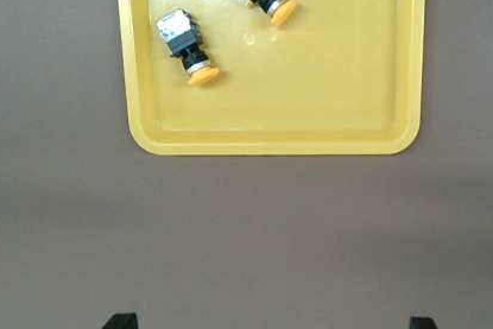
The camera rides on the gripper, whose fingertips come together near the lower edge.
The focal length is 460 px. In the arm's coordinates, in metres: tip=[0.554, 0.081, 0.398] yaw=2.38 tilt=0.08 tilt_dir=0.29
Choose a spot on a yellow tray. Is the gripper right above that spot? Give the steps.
Yellow tray: at (324, 83)
Spot straight below the gripper: (308, 151)
Error right in the picture ≈ 0.020 m
Error up in the picture ≈ 0.078 m
Picture right, in the arm's axes = (cos(yaw), sin(yaw)) = (cos(2.38), sin(2.38)) = (-0.724, 0.690)
Picture up, in the arm's axes = (-sin(yaw), cos(yaw)) = (-0.690, -0.724)
Move = error right × picture right + error up × picture up = 0.020 × (-0.724, 0.690) + 0.078 × (-0.690, -0.724) = (-0.068, -0.043) m
Target = tip + move = (0.554, 0.081) + (-0.068, -0.043) = (0.486, 0.038) m
Distance to move = √((-0.068)² + (-0.043)²) = 0.080 m
Lined up (within 0.02 m)? 0.080 ≥ 0.02, so no
